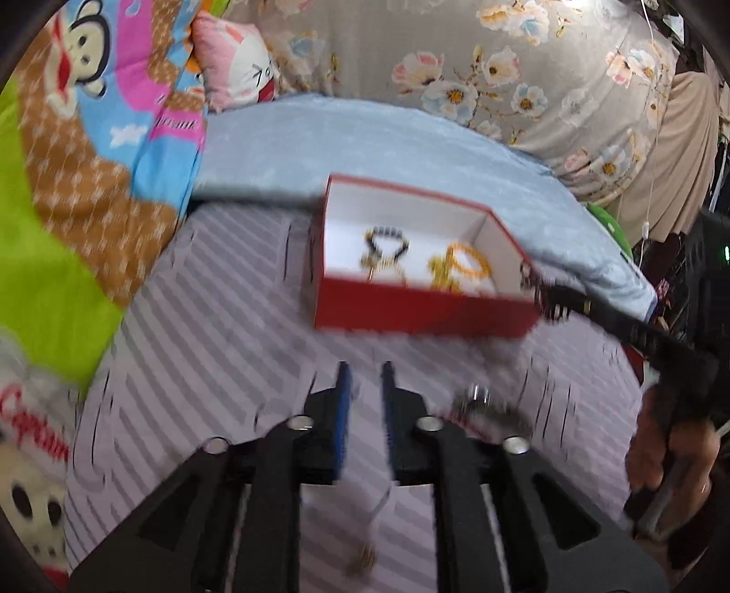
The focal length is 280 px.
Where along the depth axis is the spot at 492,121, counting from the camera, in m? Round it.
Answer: The camera sees the spot at 492,121 at a depth of 0.93 meters.
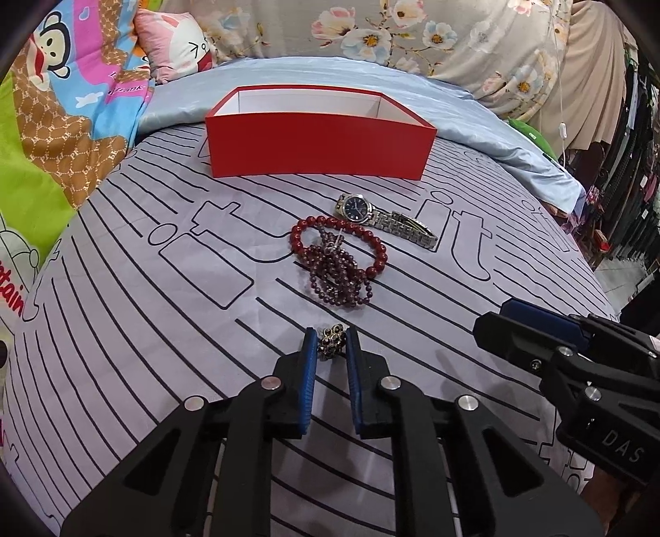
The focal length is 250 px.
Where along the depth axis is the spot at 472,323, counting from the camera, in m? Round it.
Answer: The camera sees the spot at 472,323 at a depth of 0.15 meters.
